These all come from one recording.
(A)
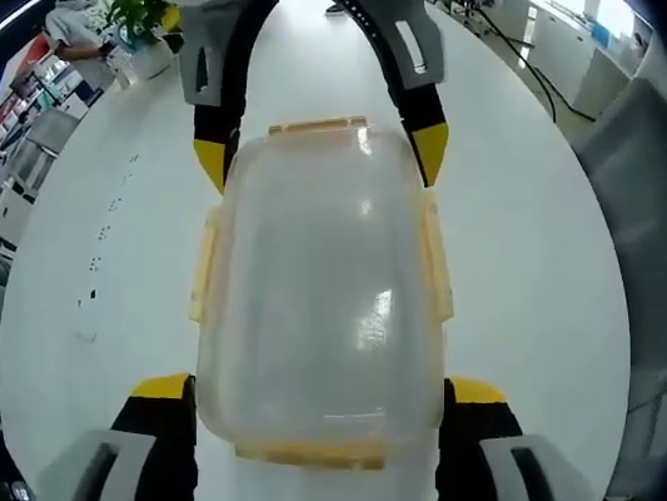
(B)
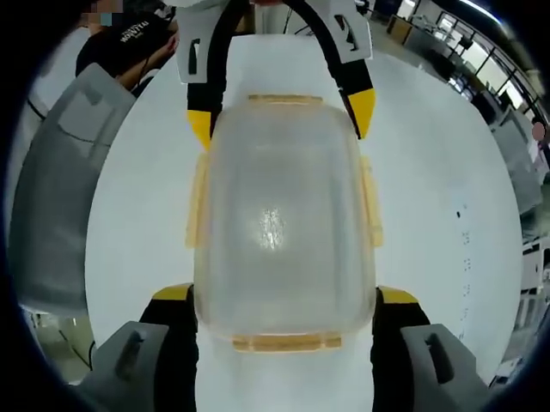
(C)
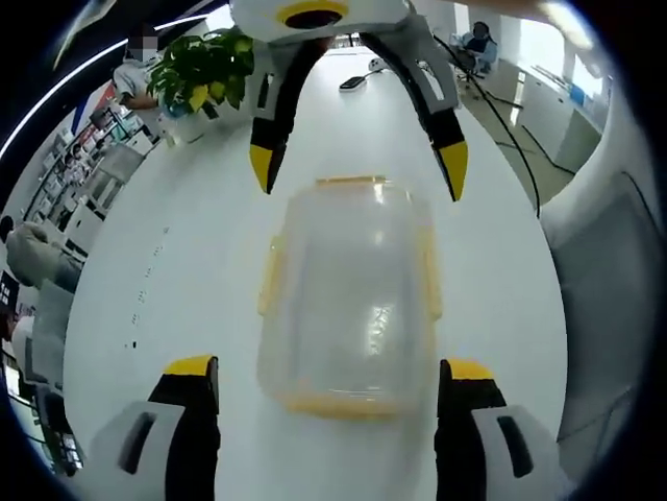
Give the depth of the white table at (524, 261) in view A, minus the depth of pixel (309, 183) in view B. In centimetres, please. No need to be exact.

7 cm

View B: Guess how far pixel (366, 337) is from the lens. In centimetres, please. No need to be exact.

approximately 14 cm

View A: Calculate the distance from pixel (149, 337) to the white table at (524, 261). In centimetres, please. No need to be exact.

approximately 33 cm

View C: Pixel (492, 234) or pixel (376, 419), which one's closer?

pixel (376, 419)

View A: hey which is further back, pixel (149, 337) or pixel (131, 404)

pixel (149, 337)

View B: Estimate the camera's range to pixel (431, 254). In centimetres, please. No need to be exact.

approximately 17 cm

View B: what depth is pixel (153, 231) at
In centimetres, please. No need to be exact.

approximately 17 cm

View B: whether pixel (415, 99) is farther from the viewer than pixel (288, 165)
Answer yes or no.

yes

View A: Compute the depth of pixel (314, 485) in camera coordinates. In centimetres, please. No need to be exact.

approximately 13 cm

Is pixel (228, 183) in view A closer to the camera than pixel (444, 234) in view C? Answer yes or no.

yes

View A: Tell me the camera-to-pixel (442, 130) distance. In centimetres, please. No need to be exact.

approximately 12 cm

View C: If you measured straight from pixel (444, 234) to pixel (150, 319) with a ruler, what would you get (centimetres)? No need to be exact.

approximately 41 cm

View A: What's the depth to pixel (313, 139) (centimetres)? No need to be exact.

approximately 14 cm

